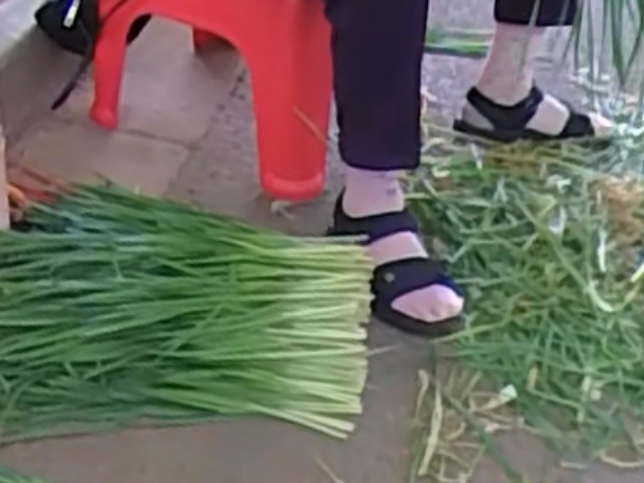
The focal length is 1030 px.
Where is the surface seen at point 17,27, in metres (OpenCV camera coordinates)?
(-0.469, -0.330, 1.556)

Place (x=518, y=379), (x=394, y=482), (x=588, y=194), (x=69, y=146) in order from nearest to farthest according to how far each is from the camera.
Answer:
(x=394, y=482), (x=518, y=379), (x=588, y=194), (x=69, y=146)

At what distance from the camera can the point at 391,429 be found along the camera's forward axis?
3.539 feet

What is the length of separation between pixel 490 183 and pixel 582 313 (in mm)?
270

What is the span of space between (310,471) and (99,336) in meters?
0.259

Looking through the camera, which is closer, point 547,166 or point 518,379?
point 518,379

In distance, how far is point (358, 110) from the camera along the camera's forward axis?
1.244m

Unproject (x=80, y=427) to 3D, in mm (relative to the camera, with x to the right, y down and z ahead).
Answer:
(-243, 187, 1029)

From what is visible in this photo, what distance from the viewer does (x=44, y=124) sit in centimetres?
155.2

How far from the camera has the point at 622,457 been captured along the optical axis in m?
1.047

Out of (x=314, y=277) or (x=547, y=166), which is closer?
(x=314, y=277)

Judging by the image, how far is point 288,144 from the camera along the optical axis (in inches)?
57.21

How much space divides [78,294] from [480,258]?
492mm

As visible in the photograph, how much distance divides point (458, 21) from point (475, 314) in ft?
3.168

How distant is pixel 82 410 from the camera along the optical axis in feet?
3.432

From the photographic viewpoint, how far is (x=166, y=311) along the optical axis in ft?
3.544

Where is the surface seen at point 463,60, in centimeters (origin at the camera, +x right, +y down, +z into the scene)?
(24.3, -31.3, 178.8)

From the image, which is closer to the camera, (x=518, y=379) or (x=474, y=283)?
(x=518, y=379)

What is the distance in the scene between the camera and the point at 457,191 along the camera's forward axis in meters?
1.403

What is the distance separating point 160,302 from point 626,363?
51.1 centimetres

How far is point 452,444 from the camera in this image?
3.408ft

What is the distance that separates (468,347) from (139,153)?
0.623m

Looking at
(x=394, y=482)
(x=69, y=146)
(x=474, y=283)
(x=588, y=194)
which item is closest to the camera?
(x=394, y=482)
